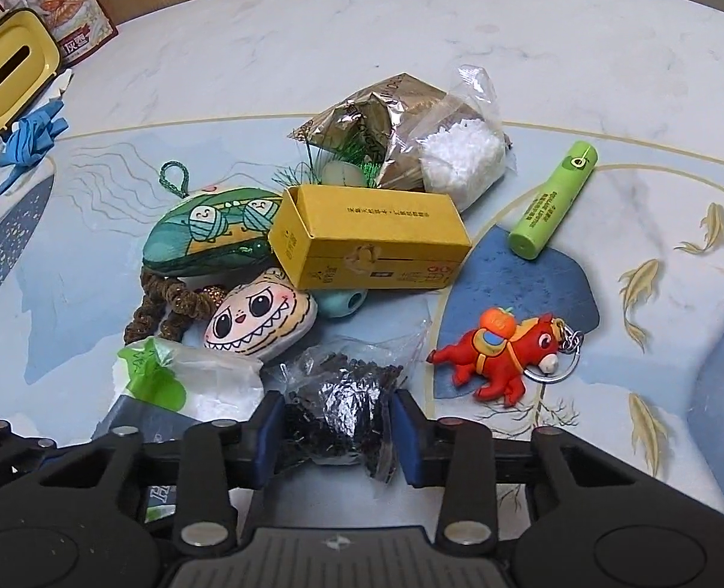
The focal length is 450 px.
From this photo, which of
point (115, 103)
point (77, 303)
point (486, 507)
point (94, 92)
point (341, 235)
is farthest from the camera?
point (94, 92)

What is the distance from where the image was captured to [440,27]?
1.088 ft

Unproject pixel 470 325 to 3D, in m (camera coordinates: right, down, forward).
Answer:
(0.048, 0.014, 0.193)

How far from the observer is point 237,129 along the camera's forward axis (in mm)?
307

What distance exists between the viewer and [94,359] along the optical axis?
0.23m

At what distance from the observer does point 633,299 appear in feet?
0.60

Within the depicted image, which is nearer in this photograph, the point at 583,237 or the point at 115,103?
the point at 583,237

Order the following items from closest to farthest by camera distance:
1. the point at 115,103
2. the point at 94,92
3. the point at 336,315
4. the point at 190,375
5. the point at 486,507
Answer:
the point at 486,507
the point at 190,375
the point at 336,315
the point at 115,103
the point at 94,92

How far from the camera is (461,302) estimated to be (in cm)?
20.0

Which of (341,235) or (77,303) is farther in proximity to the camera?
(77,303)

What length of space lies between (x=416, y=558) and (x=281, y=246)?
0.14m

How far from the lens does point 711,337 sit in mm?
163

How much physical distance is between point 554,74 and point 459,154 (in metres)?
0.15

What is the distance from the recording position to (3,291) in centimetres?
28.2

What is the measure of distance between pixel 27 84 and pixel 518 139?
0.64 meters

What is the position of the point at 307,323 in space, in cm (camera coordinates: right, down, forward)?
(-2.2, 1.2, 17.9)

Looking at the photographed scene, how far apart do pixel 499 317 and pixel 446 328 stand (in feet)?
0.09

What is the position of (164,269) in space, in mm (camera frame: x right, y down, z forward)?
(-88, -11, 187)

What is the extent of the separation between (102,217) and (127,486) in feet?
0.94

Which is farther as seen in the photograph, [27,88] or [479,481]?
[27,88]

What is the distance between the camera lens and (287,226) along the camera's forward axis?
173 millimetres

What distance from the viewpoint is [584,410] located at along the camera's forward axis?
163 millimetres

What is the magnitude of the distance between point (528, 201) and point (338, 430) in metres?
0.16
